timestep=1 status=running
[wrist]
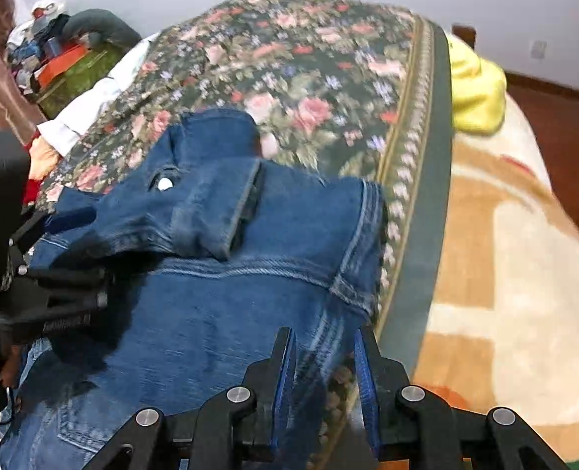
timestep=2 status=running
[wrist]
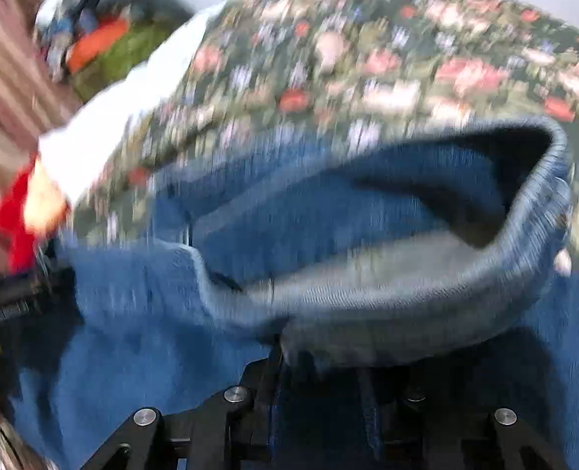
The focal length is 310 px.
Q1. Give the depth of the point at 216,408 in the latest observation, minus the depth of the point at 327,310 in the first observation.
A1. -85 millimetres

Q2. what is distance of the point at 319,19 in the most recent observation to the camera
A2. 327 millimetres

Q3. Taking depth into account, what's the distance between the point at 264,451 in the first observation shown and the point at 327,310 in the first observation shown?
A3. 97 millimetres

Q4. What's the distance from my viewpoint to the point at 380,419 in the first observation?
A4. 66 millimetres

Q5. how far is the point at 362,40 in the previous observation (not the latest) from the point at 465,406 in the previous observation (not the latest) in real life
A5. 503 millimetres

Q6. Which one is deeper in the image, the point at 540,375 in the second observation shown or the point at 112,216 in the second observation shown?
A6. The point at 112,216 in the second observation shown

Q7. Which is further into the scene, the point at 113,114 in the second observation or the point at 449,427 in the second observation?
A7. The point at 113,114 in the second observation

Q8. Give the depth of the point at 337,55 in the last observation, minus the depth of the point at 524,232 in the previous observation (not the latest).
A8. 137 millimetres

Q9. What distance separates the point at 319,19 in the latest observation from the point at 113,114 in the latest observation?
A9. 358 millimetres

